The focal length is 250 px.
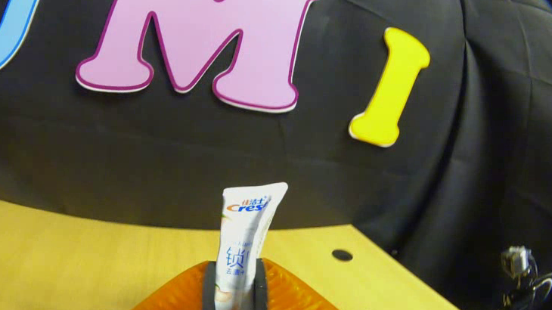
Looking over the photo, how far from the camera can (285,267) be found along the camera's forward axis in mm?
427

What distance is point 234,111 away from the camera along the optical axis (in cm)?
39.3

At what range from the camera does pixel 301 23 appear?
0.371 metres

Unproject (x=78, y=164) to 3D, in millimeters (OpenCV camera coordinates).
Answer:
(-344, 19, 321)

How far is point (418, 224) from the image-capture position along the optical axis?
0.715 meters

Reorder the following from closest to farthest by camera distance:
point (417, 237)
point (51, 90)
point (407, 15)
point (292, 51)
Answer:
point (51, 90)
point (292, 51)
point (407, 15)
point (417, 237)

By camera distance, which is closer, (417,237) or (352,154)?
(352,154)

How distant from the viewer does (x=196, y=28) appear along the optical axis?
1.012 feet

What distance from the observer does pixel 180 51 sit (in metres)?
0.314

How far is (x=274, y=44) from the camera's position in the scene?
14.57 inches

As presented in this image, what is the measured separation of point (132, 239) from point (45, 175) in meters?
0.232

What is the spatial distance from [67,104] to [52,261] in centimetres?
31.0

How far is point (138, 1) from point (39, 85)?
8.64 inches

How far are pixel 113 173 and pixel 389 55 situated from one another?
0.633m

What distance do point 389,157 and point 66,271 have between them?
75.6 cm

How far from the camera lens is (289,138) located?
455 millimetres

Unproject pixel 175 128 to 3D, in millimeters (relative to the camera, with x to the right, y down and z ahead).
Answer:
(-163, -49, 366)

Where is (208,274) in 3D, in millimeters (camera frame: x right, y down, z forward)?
(-34, 72, 111)

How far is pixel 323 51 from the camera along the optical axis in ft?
1.350

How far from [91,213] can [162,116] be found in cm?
28.9

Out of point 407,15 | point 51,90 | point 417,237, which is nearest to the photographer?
point 51,90

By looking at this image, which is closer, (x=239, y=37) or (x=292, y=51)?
(x=239, y=37)

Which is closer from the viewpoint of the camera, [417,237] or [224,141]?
[224,141]
